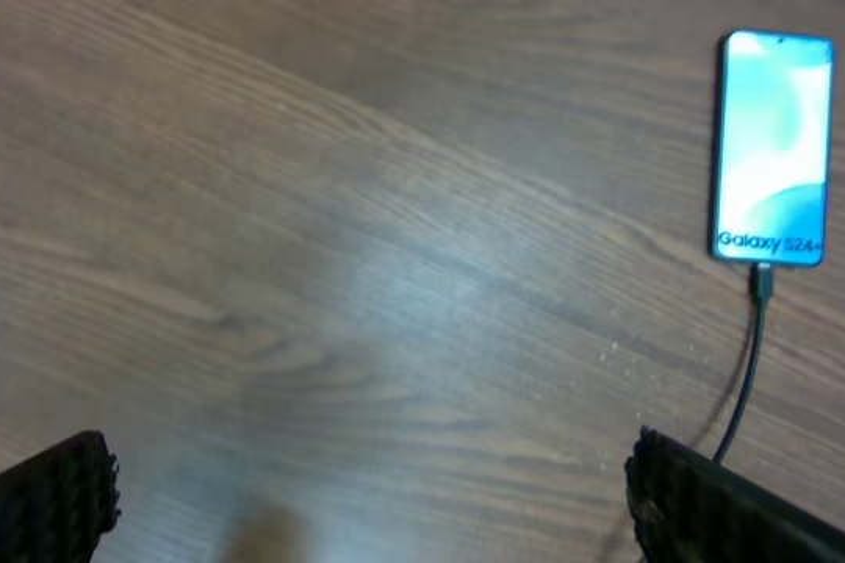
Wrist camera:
<question>Compute the lateral displacement of the phone at [775, 85] from the center of the fingertips.</question>
<answer>Right by 11.2 inches.</answer>
<question>how far forward must the claw go to be level with the phone at [775, 85]</question>
<answer>11.6 inches.</answer>
<question>Tell me whether the phone at [775, 85] is above or below the gripper axis in the wrist view, and how far.</question>
<answer>Up by 1.7 inches.</answer>
